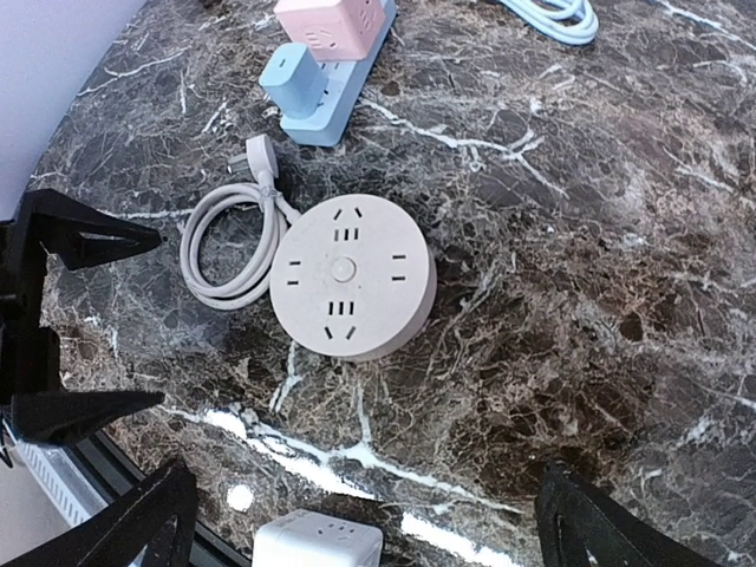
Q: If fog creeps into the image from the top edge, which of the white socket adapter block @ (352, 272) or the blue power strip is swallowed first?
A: the blue power strip
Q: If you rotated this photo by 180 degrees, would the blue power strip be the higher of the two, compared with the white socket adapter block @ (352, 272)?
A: no
